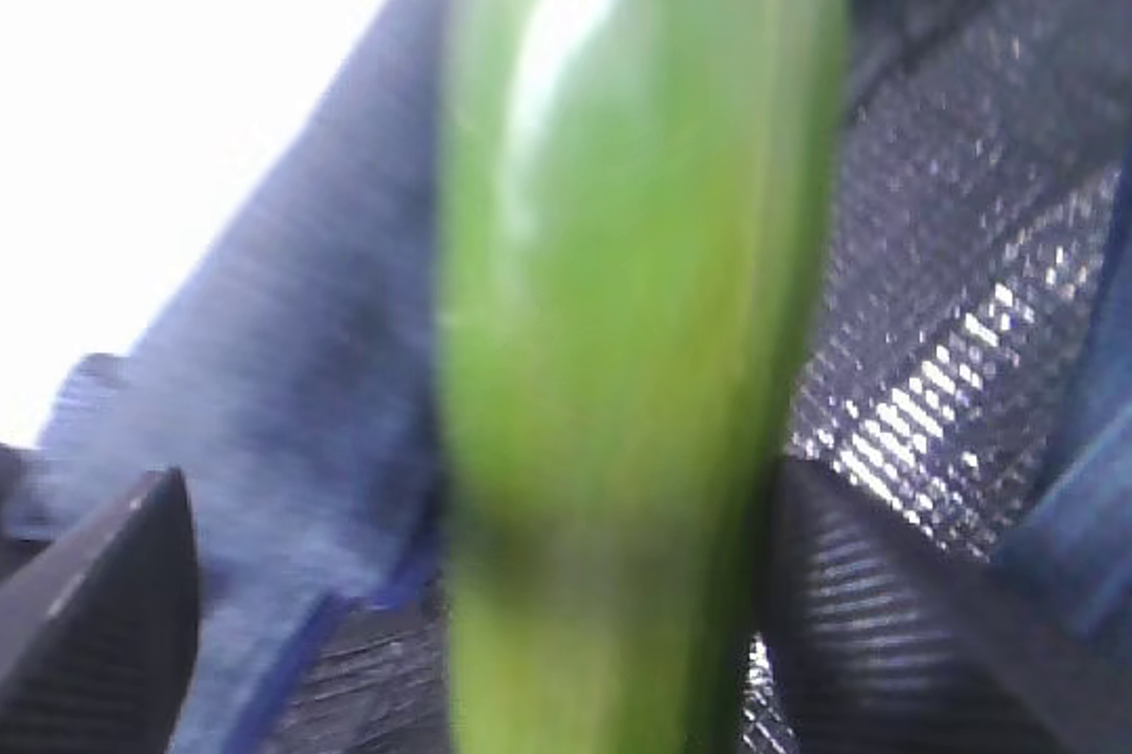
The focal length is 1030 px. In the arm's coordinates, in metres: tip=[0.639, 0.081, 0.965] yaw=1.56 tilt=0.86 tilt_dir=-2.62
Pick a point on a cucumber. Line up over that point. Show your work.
Cucumber: pixel (633, 341)
Going straight down, the gripper lands at: (827, 586)
Offset right in the image ≈ 0.025 m, after correcting for the viewing angle (in raw pixels, the point is left of the landing spot)
Offset up in the image ≈ 0.017 m
Image right, in the arm's axes = (cos(yaw), sin(yaw)) = (cos(1.56), sin(1.56)) = (0.011, 1.000)
Image up, in the arm's axes = (-sin(yaw), cos(yaw)) = (-1.000, 0.011)
Move = offset right × image right + offset up × image up = 0.025 × (0.011, 1.000) + 0.017 × (-1.000, 0.011) = (-0.017, 0.025) m
Target = tip + move = (0.639, 0.081) + (-0.017, 0.025) = (0.622, 0.106) m
Length of the move = √((-0.017)² + 0.025²) = 0.030 m
Lined up already (within 0.02 m)? 0.030 ≥ 0.02, so no
